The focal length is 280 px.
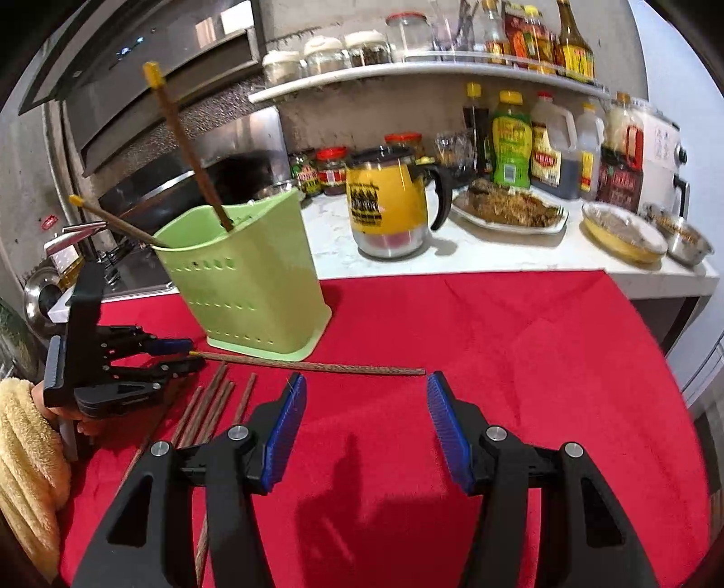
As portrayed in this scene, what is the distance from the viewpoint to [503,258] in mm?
328

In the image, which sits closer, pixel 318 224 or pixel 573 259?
pixel 573 259

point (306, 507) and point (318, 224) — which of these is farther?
point (318, 224)

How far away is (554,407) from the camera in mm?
167

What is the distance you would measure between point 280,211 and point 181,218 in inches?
5.41

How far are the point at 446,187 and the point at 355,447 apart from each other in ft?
0.88

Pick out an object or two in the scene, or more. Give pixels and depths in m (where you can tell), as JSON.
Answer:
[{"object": "range hood", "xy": [150, 86]}, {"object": "wall shelf", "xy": [407, 68]}, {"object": "white marble bench", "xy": [453, 258], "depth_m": 0.342}, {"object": "green holder", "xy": [245, 281], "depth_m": 0.199}]

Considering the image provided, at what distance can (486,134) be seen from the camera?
49.6 centimetres

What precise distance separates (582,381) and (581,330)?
6.3cm

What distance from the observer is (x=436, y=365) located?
0.22m

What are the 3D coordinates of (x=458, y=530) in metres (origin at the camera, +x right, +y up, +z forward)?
(0.056, -0.133, 0.121)

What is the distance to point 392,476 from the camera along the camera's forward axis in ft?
0.51

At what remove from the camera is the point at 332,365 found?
23.3 centimetres

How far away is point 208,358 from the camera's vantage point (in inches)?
10.29

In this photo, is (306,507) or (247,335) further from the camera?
(247,335)

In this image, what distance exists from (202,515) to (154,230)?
0.57 meters

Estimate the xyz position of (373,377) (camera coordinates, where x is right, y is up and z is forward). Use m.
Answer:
(0.007, -0.055, 0.221)

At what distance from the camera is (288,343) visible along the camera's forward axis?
0.24m
